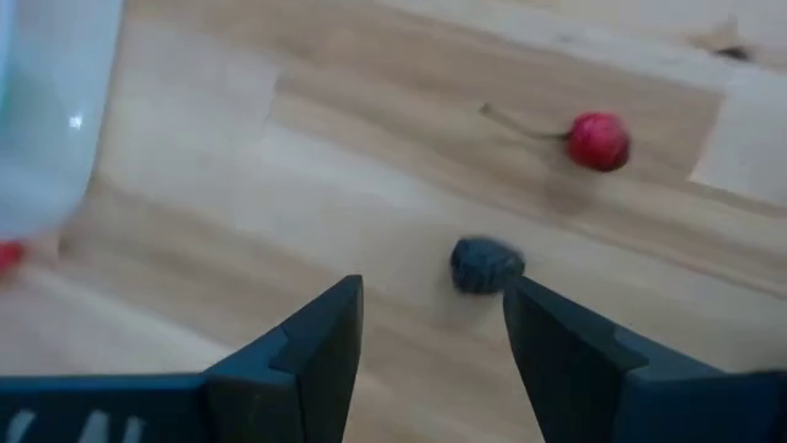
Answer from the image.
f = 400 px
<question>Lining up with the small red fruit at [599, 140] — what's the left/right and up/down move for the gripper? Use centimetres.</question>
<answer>right: 6.1 centimeters, up: 3.4 centimeters</answer>
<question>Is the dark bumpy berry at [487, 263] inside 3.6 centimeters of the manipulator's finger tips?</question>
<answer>no</answer>
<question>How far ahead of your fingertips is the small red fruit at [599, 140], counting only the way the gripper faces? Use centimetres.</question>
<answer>~4.6 centimeters</answer>
